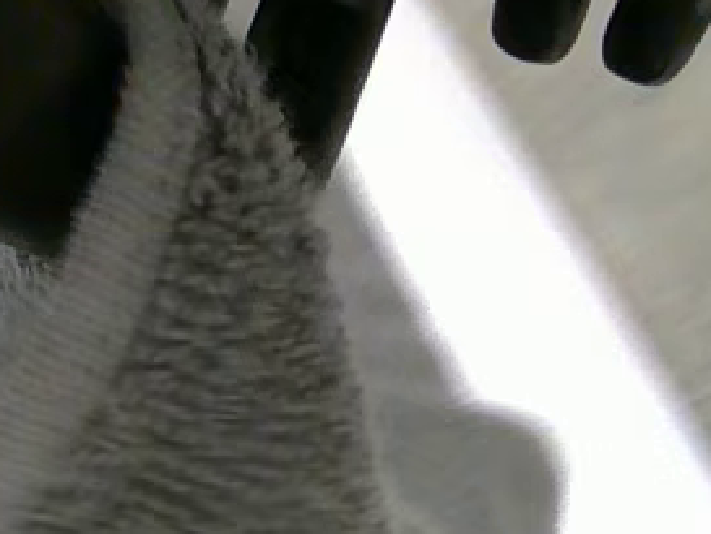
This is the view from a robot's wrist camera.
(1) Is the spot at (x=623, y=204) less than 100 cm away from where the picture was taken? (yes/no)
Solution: Yes
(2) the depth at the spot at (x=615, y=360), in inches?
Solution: 27.3 in
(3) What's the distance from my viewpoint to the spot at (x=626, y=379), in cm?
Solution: 68.4 cm
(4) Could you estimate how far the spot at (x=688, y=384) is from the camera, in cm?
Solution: 72.4 cm
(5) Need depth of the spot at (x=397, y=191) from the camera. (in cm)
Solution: 59.4 cm
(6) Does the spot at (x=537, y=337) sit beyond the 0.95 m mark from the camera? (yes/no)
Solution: No
